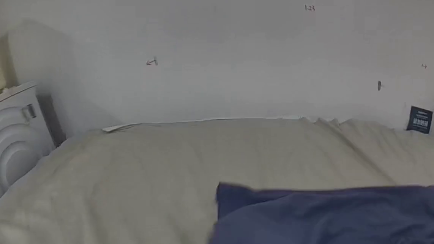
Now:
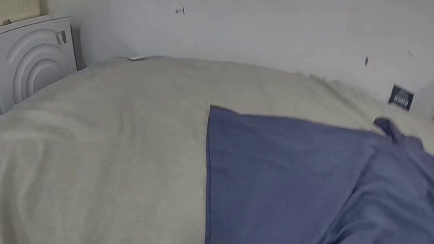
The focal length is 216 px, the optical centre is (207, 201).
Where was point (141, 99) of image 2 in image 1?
out of view
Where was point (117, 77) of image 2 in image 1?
[79, 177]
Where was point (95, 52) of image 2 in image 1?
[71, 119]
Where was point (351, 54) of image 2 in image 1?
[360, 80]
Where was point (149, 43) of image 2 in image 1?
[124, 105]
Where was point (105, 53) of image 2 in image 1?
[81, 120]
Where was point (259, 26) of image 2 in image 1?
[248, 65]
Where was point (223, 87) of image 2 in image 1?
[205, 192]
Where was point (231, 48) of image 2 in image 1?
[218, 98]
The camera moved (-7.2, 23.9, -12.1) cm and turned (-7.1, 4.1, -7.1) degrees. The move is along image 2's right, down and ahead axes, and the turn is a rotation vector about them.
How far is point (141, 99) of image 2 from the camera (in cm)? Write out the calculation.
Same point in image 1: out of view, so can't triangulate
Depth by eye ≈ 44.4 cm
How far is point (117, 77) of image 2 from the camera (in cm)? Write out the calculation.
Same point in image 1: (79, 177)
Lens distortion: too large to triangulate
Depth by eye ≈ 60.7 cm
